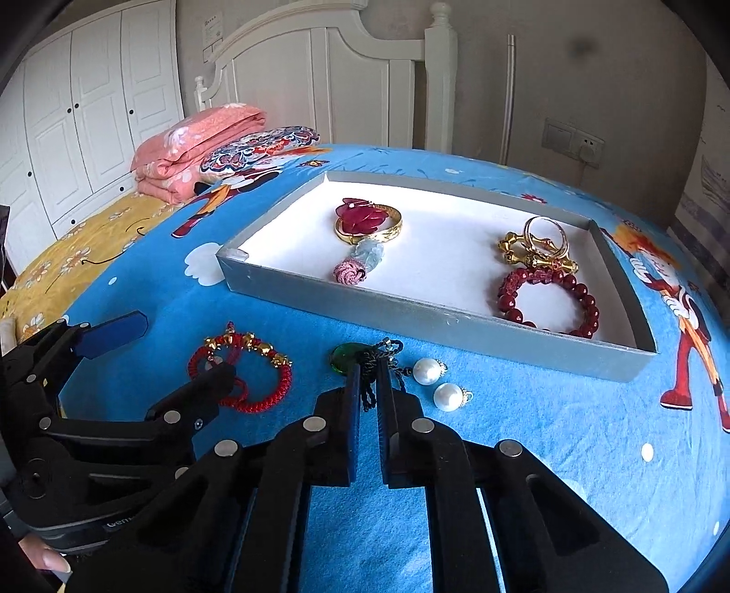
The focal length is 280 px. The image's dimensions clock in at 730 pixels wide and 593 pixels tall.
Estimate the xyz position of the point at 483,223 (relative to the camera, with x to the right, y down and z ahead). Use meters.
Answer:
(0.111, -0.075, 0.245)

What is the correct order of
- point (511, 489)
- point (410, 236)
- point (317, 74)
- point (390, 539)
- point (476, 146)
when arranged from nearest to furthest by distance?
1. point (511, 489)
2. point (390, 539)
3. point (410, 236)
4. point (476, 146)
5. point (317, 74)

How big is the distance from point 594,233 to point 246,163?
0.73 meters

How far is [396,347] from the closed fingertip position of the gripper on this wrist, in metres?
0.03

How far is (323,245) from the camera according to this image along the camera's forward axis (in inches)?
8.97

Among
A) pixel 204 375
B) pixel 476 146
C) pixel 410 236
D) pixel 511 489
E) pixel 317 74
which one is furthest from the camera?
pixel 317 74

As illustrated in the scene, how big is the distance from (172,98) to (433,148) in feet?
6.63

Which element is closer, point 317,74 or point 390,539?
point 390,539

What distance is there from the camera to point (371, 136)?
2.717 feet

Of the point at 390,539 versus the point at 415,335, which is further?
the point at 415,335

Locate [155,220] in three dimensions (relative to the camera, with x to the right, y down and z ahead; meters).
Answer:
(-0.745, -0.287, 0.758)

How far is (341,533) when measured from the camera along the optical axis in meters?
0.09

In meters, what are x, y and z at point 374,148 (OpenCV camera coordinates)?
(0.012, -0.264, 0.434)

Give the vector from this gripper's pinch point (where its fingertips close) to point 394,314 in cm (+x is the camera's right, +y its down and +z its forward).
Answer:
(1.3, -3.0, 1.8)

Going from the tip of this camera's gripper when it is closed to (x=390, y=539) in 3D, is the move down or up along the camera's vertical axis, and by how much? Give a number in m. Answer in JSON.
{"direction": "down", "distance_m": 0.060}

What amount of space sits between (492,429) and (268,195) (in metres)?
0.35

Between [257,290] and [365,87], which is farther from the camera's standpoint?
[365,87]

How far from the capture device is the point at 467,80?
574mm

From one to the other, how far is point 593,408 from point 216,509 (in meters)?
0.18

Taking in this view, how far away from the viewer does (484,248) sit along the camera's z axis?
21.8cm

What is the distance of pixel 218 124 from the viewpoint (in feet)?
2.78

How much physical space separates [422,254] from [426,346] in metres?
0.09

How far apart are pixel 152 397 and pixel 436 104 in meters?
0.85

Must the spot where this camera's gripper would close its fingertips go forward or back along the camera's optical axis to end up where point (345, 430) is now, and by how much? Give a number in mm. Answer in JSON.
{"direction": "back", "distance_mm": 57}

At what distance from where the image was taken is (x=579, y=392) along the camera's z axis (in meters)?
0.12

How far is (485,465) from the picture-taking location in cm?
6.1

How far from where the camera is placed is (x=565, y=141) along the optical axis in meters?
0.52
